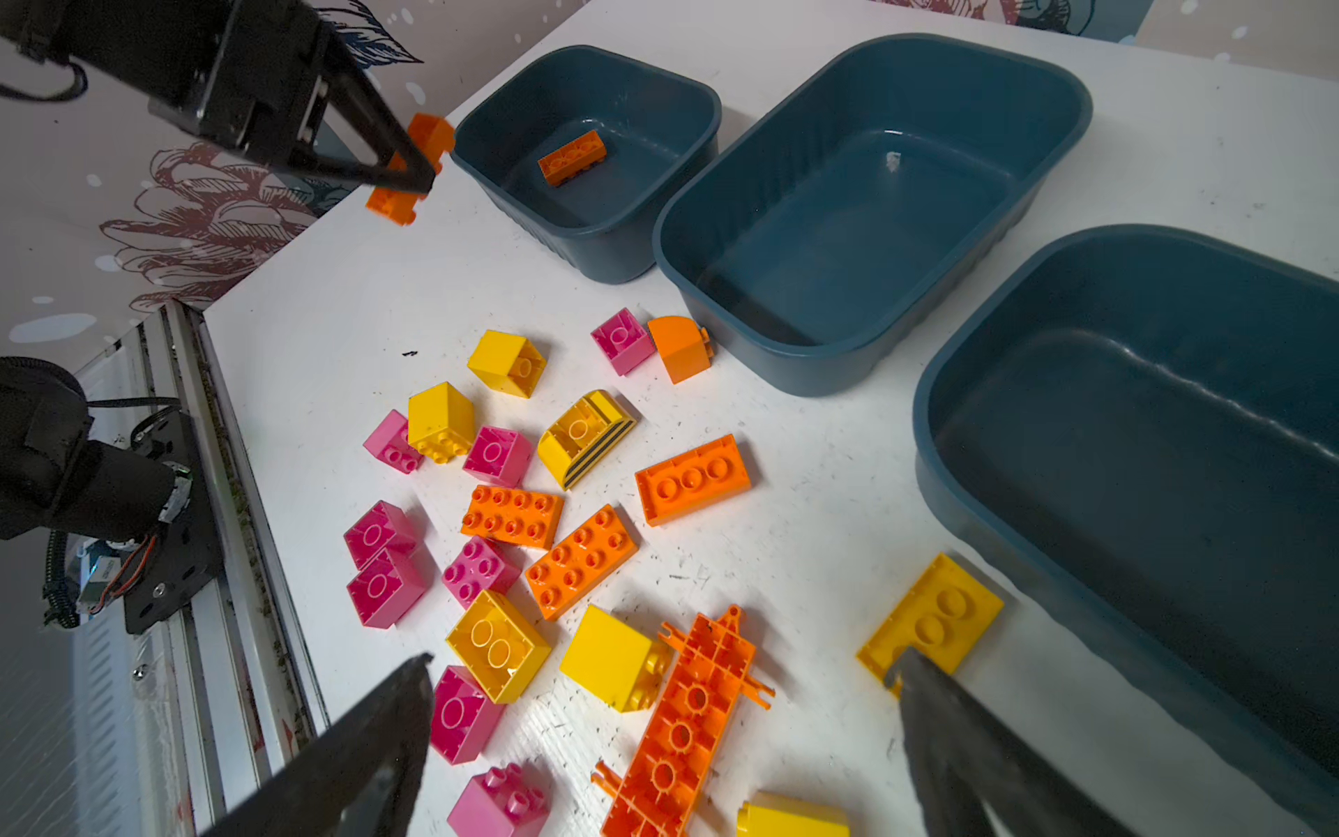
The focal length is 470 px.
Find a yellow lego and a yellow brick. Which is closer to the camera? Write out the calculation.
Yellow lego: at (495, 640), depth ~ 25.7 cm
Yellow brick: at (509, 361), depth ~ 33.6 cm
Comparison: 25.7 < 33.6
Answer: yellow lego
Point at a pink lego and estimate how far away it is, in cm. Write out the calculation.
Location: (499, 809)
Edges: (459, 800), (546, 800)
Size in the image = 546 - 459 = 87 px
True size ~ 3.9 cm
Depth = focal length * true size / size in the image = 470 * 3.9 / 87 = 21.1 cm
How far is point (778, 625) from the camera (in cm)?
24.2
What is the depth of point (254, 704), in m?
0.304
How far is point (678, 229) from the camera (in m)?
0.323
